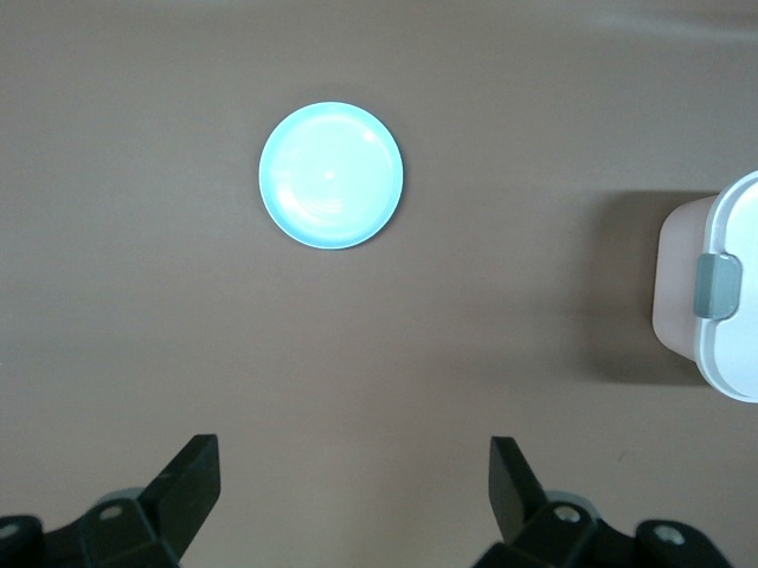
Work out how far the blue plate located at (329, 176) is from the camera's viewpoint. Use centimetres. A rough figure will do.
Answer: The blue plate located at (329, 176) has a depth from the camera of 60 cm.
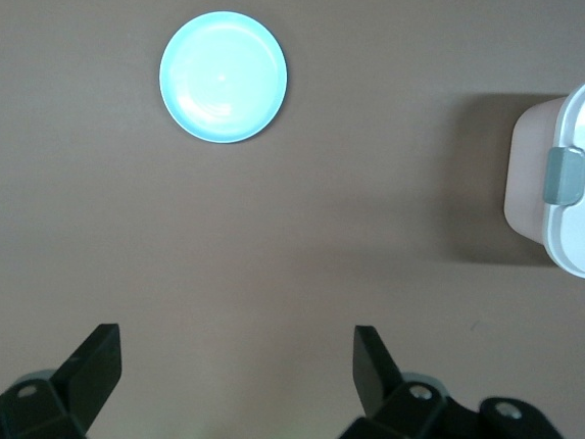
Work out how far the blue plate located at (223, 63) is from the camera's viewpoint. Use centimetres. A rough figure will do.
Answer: The blue plate located at (223, 63) has a depth from the camera of 58 cm.
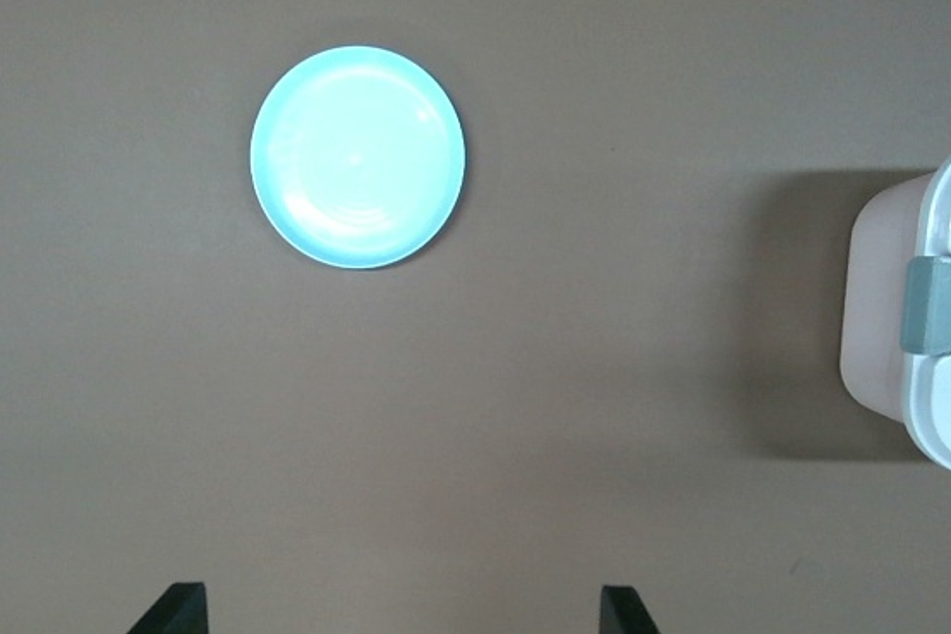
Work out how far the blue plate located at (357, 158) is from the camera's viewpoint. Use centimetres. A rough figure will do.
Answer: The blue plate located at (357, 158) has a depth from the camera of 58 cm.
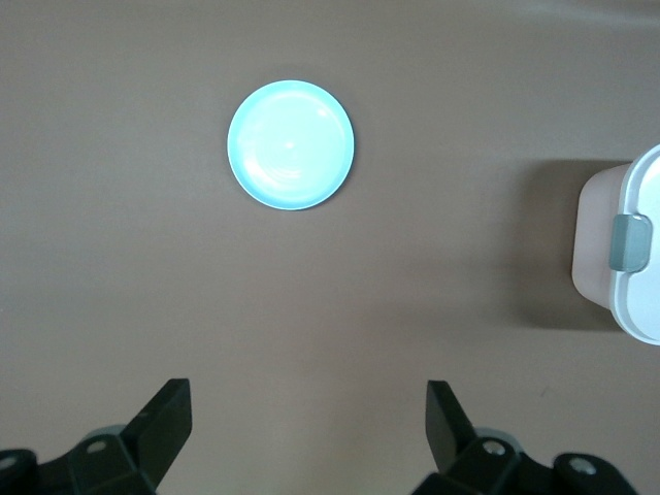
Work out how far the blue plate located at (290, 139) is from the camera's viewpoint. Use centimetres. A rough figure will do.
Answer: The blue plate located at (290, 139) has a depth from the camera of 59 cm.
